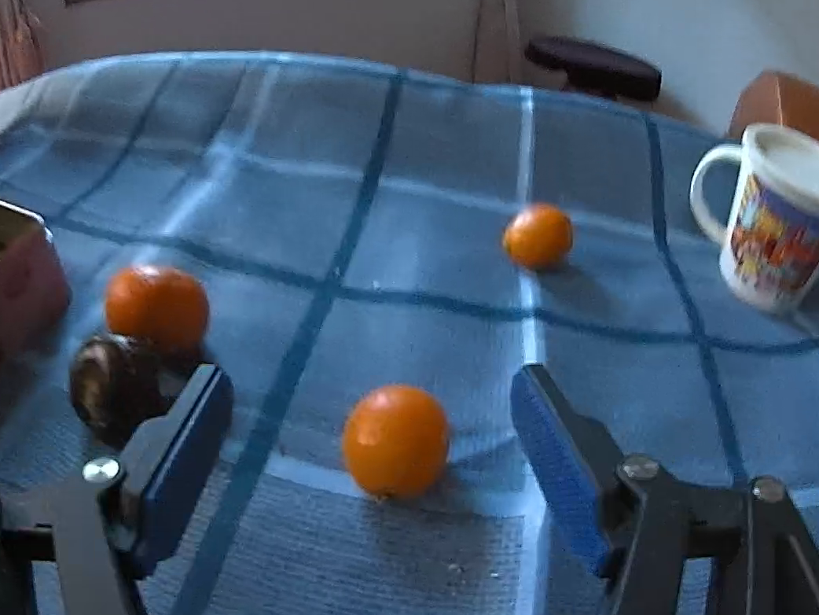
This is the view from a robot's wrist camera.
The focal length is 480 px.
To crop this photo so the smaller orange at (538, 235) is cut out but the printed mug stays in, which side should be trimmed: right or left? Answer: left
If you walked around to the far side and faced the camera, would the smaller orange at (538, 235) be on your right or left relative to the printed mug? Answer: right
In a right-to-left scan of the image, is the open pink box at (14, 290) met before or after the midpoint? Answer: after
